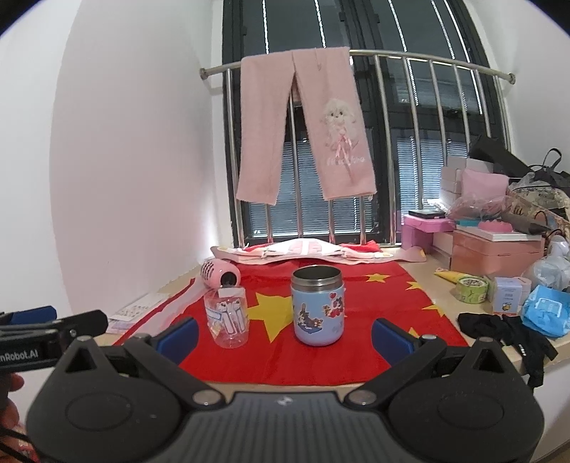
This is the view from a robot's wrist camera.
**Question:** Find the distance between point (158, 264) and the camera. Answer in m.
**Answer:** ~0.78 m.

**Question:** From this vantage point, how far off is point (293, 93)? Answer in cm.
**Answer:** ~94 cm.

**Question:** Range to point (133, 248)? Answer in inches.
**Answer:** ~26 in.

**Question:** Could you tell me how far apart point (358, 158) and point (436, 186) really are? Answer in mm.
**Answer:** ~390 mm.

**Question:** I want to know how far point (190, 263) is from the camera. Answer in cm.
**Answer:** ~99 cm.

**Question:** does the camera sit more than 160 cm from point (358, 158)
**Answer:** Nope.

